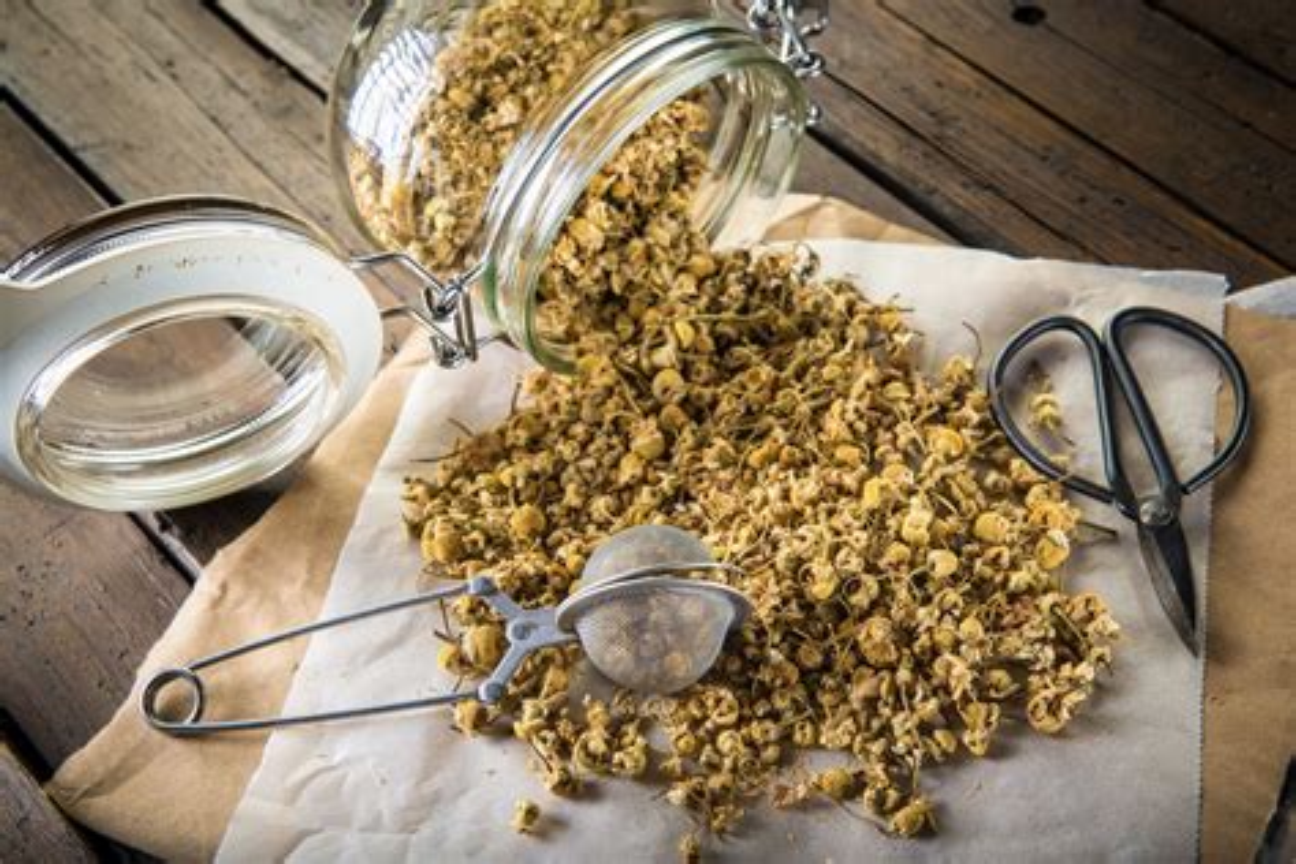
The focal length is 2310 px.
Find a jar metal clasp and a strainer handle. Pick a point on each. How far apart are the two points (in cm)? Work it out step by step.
Jar metal clasp: pixel (436, 307), depth ≈ 58.8 cm
Strainer handle: pixel (285, 635), depth ≈ 57.8 cm
Gap across the image ≈ 9.0 cm
Depth gap = 58.8 − 57.8 = 1.0 cm
Distance = √(gap across the image² + depth gap²) = √(9.0² + 1.0²) = 9.1 cm
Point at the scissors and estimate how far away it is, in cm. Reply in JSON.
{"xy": [1149, 433], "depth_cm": 59.8}
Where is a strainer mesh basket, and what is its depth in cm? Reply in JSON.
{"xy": [654, 635], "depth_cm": 55.2}
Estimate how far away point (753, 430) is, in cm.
60.8
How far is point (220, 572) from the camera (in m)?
0.603
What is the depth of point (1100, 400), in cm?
60.5
